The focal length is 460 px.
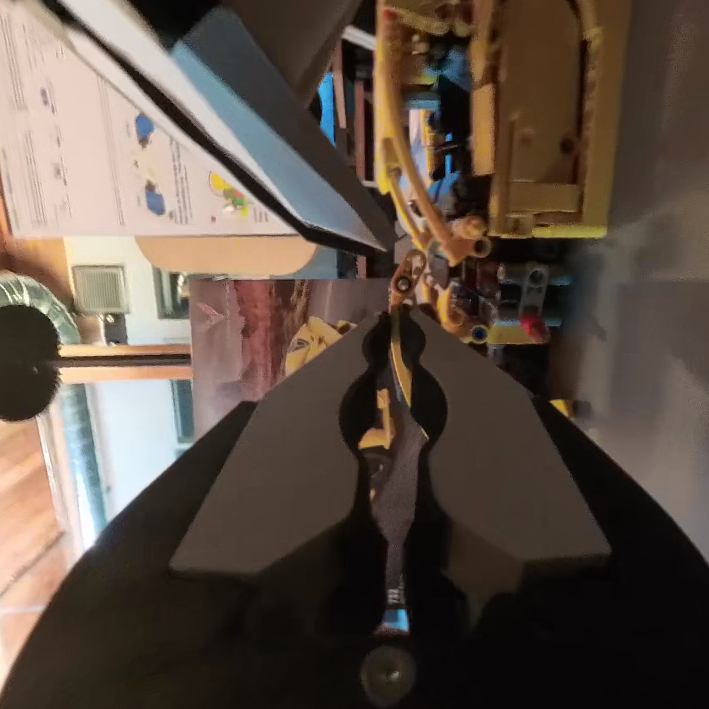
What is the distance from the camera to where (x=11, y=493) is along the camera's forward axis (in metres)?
3.86

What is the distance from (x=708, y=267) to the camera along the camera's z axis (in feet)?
0.30

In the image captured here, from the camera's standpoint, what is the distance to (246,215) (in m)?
0.49

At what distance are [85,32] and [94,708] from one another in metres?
0.15

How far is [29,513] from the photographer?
158.74 inches

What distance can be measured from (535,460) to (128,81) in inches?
5.81

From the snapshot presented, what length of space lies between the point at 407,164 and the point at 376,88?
2.7 cm

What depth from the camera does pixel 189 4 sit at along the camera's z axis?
0.09 metres

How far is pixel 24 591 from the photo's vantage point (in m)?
3.86

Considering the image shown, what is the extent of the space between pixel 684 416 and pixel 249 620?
0.10m

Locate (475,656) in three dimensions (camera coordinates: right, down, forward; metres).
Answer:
(0.014, 0.034, 0.050)

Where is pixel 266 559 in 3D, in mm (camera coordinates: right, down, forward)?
(-12, 29, 67)

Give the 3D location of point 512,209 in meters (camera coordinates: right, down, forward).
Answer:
(0.049, -0.044, 0.133)

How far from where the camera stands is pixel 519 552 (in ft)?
0.21

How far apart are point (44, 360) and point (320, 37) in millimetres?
1964

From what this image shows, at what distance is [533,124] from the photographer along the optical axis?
128mm

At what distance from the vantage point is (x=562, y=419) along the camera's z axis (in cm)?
8.6
